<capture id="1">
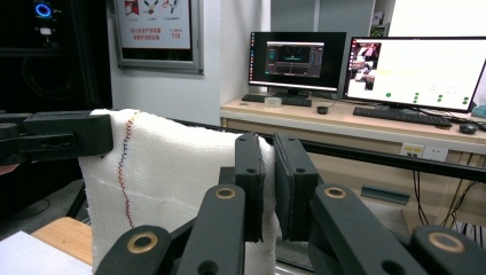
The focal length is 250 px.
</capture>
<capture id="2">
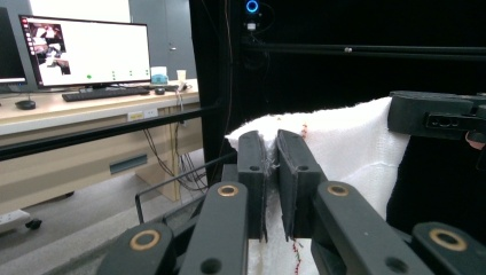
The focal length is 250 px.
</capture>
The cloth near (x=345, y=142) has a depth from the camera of 0.15 m.
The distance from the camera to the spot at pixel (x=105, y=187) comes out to 1.84 m.
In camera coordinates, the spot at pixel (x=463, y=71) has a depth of 0.80 m.
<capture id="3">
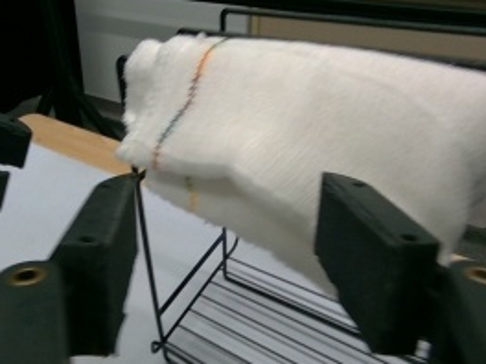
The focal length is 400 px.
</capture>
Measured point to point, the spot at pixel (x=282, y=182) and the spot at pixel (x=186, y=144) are 0.04 m apart.
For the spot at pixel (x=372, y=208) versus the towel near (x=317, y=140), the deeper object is the towel near (x=317, y=140).
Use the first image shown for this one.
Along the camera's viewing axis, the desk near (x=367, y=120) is 1.23 m out.
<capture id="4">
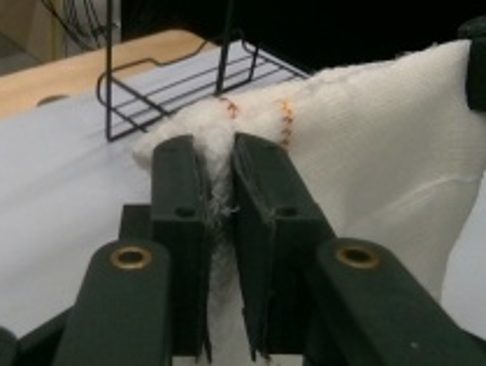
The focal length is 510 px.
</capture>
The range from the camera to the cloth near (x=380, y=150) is 0.15 m.
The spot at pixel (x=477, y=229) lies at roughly 0.42 m from the camera.
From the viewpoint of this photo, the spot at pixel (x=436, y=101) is 0.16 m away.
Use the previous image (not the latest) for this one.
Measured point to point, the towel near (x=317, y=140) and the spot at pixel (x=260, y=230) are 0.04 m apart.
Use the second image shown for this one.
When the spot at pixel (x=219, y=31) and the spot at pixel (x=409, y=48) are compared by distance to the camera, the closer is the spot at pixel (x=409, y=48).
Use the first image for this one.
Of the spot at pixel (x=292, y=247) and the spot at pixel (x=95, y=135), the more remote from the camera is the spot at pixel (x=292, y=247).
